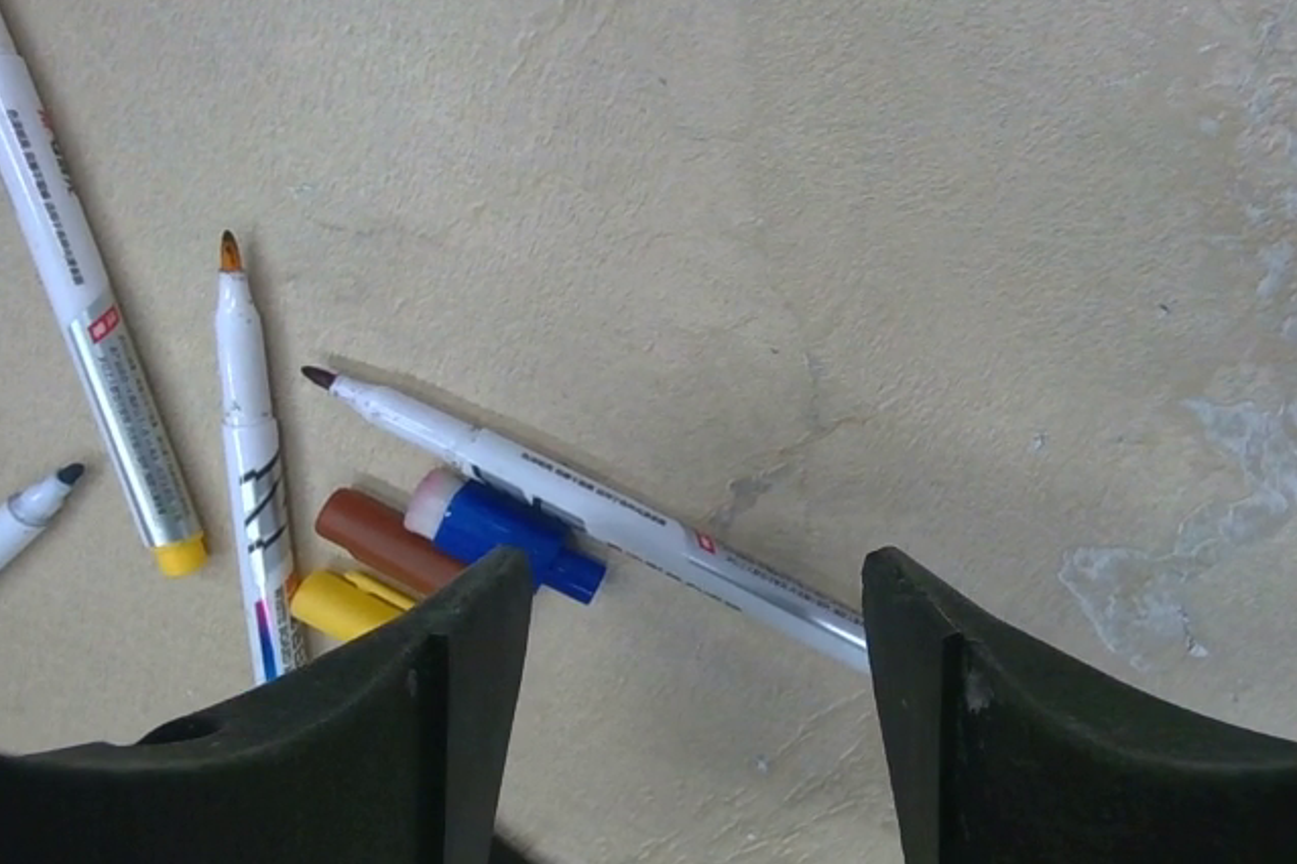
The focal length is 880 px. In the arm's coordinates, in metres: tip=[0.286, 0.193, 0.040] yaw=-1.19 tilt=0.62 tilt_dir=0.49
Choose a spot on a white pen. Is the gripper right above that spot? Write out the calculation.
White pen: at (7, 531)
Spot straight below the gripper: (707, 512)
Gap right in the picture ≈ -0.145 m
Gap up in the picture ≈ -0.004 m
Picture right, in the arm's axes = (cos(yaw), sin(yaw)) = (cos(-1.19), sin(-1.19)) = (0.372, -0.928)
Picture up, in the arm's axes = (-sin(yaw), cos(yaw)) = (0.928, 0.372)
Move = gap right * picture right + gap up * picture up = -0.145 * (0.372, -0.928) + (-0.004) * (0.928, 0.372) = (-0.058, 0.133) m
Target = tip + move = (0.286, 0.193) + (-0.058, 0.133) = (0.228, 0.326) m
Length of the move = sqrt((-0.058)^2 + 0.133^2) = 0.145 m
Lined up (within 0.02 m)? 0.145 >= 0.02, so no
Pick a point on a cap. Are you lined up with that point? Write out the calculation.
Cap: at (181, 558)
Spot straight below the gripper: (707, 512)
Gap right in the picture ≈ -0.107 m
Gap up in the picture ≈ -0.009 m
Picture right, in the arm's axes = (cos(yaw), sin(yaw)) = (cos(-1.19), sin(-1.19)) = (0.372, -0.928)
Picture up, in the arm's axes = (-sin(yaw), cos(yaw)) = (0.928, 0.372)
Move = gap right * picture right + gap up * picture up = -0.107 * (0.372, -0.928) + (-0.009) * (0.928, 0.372) = (-0.048, 0.096) m
Target = tip + move = (0.286, 0.193) + (-0.048, 0.096) = (0.238, 0.289) m
Length of the move = sqrt((-0.048)^2 + 0.096^2) = 0.107 m
Lined up (within 0.02 m)? 0.107 >= 0.02, so no
